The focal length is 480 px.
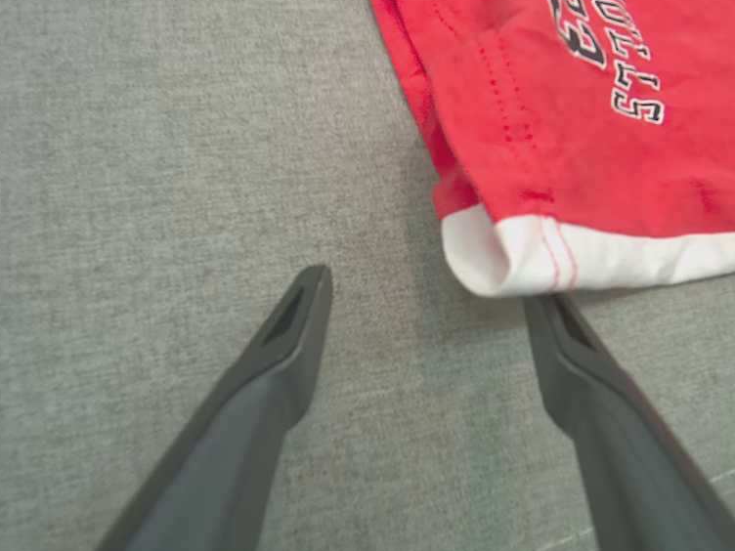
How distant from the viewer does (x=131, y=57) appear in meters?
0.123

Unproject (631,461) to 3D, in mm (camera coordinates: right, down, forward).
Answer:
(35, 25, 61)

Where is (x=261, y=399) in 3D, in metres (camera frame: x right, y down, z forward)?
(-0.016, 0.019, 0.075)

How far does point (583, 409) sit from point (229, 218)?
0.084 metres

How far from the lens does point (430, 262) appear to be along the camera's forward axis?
0.118 meters

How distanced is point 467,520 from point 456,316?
4.6 cm

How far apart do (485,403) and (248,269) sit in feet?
0.207

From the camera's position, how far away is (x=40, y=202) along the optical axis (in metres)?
0.108

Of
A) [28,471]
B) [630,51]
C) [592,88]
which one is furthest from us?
[630,51]

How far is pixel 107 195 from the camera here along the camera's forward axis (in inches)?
4.34

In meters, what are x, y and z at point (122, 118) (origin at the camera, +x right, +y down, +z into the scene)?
(-0.059, -0.038, 0.117)

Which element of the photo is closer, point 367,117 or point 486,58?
point 486,58

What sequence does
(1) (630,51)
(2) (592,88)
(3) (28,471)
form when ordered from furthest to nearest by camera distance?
(1) (630,51), (2) (592,88), (3) (28,471)

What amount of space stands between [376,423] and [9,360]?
75 millimetres

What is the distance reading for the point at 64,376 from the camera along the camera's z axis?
9.9 cm

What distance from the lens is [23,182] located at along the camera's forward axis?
0.108m

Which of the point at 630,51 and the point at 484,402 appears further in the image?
the point at 630,51

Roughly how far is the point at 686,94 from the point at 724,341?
0.264 feet

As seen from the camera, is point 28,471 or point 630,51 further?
point 630,51

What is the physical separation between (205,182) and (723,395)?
0.489 feet

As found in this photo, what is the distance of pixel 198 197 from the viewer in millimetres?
113

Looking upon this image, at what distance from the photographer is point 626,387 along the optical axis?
6.9 centimetres

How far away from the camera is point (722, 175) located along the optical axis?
13.3 cm
